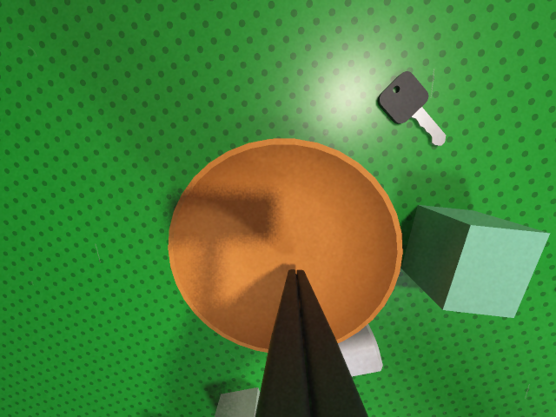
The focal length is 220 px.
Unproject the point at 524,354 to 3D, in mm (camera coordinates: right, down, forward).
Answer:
(198, 117, 174)

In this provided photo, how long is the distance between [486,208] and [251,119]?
0.557 feet

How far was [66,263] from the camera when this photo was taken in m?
0.173

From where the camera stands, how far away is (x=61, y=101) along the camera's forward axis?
0.471 ft

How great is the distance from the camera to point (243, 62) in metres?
0.133

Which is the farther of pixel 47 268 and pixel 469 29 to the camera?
pixel 47 268

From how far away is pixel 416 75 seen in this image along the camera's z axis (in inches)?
5.13

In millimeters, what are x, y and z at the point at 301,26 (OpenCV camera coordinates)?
(14, -107, 127)

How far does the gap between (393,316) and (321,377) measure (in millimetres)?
132

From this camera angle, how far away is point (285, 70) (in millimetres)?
133

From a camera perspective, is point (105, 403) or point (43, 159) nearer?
point (43, 159)

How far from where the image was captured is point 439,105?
134mm

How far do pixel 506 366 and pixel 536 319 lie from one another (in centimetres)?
4.7

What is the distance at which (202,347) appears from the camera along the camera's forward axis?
0.187 metres

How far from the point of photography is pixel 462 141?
0.138 m

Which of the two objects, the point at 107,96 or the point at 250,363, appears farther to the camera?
the point at 250,363

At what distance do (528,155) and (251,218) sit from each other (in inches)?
7.27
